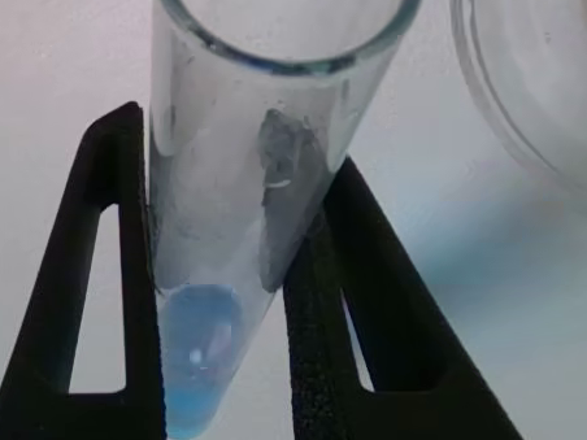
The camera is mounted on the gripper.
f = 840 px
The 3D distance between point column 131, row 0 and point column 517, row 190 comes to 5 inches.
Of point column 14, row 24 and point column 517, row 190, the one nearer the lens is point column 517, row 190.
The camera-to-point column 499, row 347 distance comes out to 9 inches.
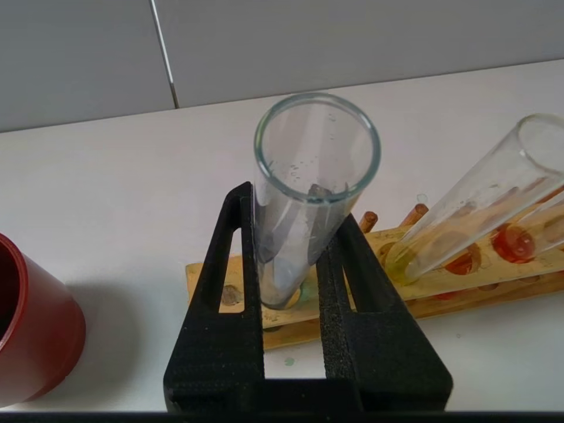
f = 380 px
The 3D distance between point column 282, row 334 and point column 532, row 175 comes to 7 inches.
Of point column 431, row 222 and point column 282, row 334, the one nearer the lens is point column 431, row 222.
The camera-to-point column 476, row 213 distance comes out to 5 inches.
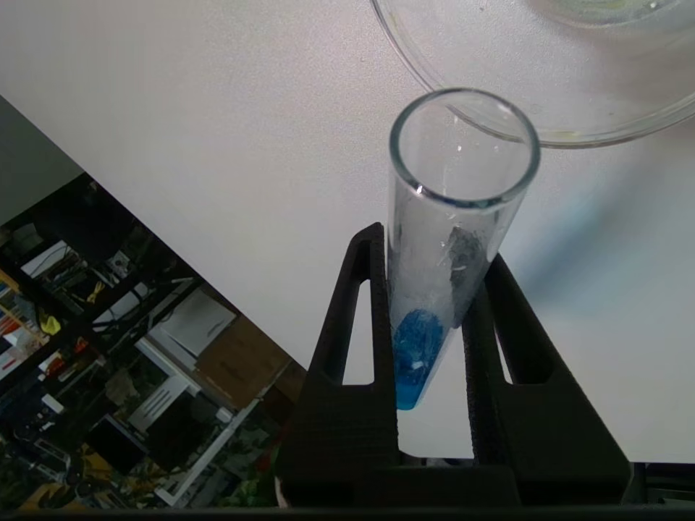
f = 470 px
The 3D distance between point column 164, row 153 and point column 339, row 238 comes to 6 inches.
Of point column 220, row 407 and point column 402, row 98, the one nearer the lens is point column 402, row 98.
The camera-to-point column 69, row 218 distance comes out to 66 inches.
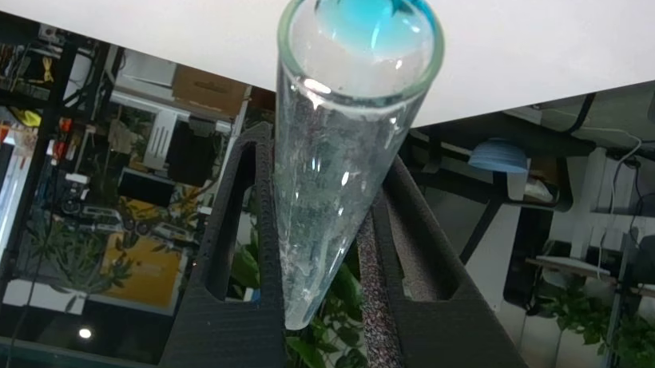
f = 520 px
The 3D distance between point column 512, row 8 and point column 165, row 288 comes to 132 inches.
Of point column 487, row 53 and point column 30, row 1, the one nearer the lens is point column 487, row 53.
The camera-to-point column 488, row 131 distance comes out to 75 inches.
